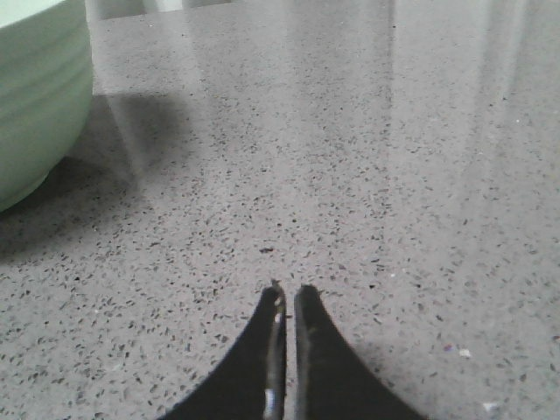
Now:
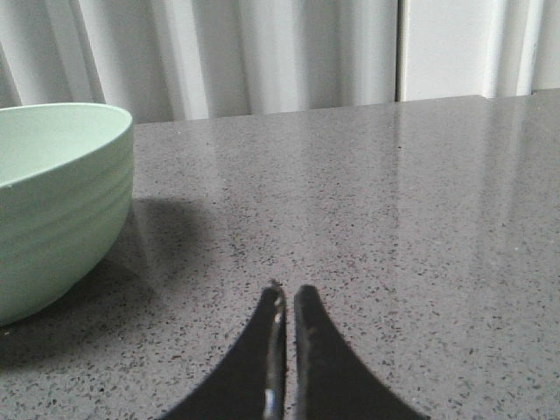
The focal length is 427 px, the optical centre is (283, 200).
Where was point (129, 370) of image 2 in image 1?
[106, 259]
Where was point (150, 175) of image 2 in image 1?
[121, 70]
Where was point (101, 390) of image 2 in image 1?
[77, 279]
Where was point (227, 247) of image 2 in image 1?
[207, 137]
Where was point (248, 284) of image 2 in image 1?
[229, 172]
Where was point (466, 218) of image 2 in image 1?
[465, 94]
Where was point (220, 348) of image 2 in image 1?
[200, 234]
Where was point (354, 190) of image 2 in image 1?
[344, 73]
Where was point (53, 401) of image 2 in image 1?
[27, 292]
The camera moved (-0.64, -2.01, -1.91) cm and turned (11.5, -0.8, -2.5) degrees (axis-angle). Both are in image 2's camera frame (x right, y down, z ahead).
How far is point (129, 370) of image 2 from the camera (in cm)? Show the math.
Same point in image 1: (106, 259)
Lens distortion: small
Without the rotation = (106, 259) rotated by (-11.5, 0.8, 2.5) degrees = (100, 341)
Parallax in x = 100 − 129 = -29 px
Pixels from centre = 100 − 283 = -183 px
Depth = (focal length × move right − pixels from centre × move ahead) / parallax = (427 × (-0.64) − (-183) × (-1.91)) / (-29) = (-273.28 − 349.53) / (-29) = -622.81 / (-29) = 21.5 cm
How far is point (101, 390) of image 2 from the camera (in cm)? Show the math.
Same point in image 1: (77, 279)
Lens distortion: small
Without the rotation = (77, 279) rotated by (-11.5, 0.8, 2.5) degrees = (67, 362)
Parallax in x = 67 − 101 = -34 px
Pixels from centre = 67 − 283 = -216 px
Depth = (focal length × move right − pixels from centre × move ahead) / parallax = (427 × (-0.64) − (-216) × (-1.91)) / (-34) = (-273.28 − 412.56) / (-34) = -685.84 / (-34) = 20.2 cm
